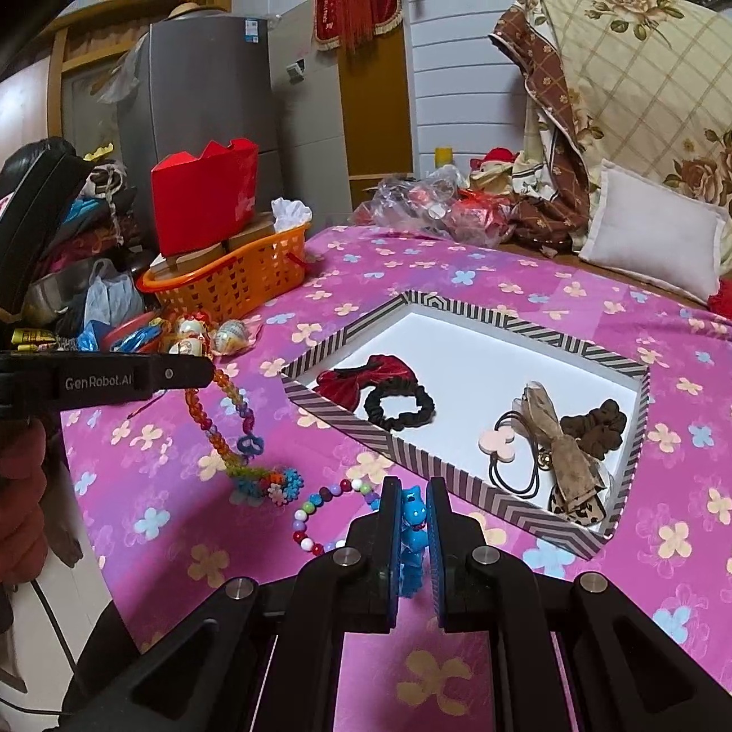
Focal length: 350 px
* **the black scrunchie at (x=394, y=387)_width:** 6.2 cm
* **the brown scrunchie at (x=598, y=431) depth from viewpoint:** 27.2 cm
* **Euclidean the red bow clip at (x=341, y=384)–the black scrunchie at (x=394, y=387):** 5.4 cm
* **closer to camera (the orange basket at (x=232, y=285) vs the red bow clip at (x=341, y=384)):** The red bow clip
